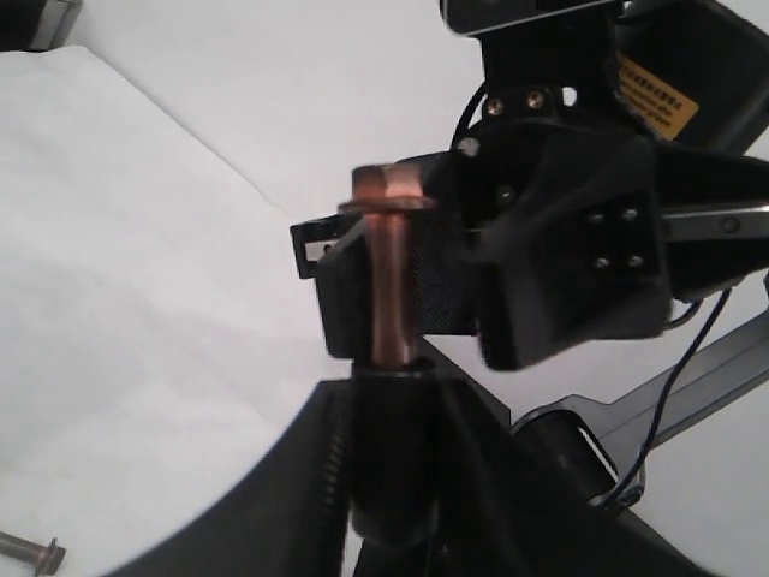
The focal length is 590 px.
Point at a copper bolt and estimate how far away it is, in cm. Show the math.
Pixel: (387, 277)
Edge pixels: (385, 165), (413, 355)
Apparent span = sqrt((413 - 385)^2 + (355 - 165)^2) = 192 px
Real span ≈ 3.5 cm
Depth = focal length * real span / apparent span = 590 * 3.5 / 192 = 10.8 cm
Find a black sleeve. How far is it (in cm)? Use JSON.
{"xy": [391, 481], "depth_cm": 10.4}
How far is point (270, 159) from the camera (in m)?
0.820
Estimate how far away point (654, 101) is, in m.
0.165
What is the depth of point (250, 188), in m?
0.825
